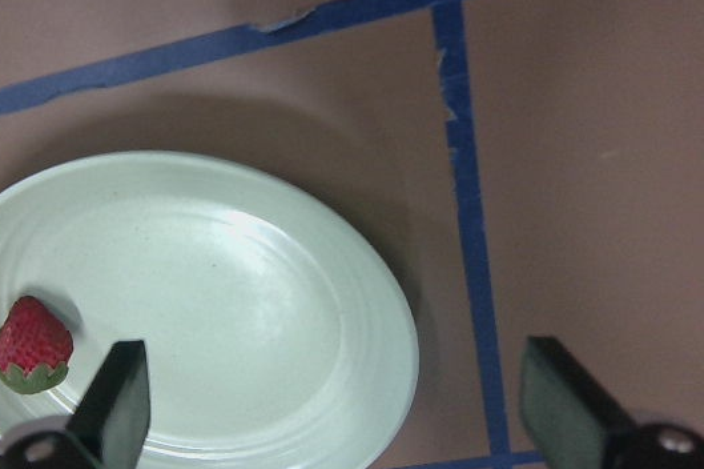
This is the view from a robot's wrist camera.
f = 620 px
axial distance tip to the strawberry ... 86 millimetres.
L/R of the strawberry w.r.t. gripper ... Left.
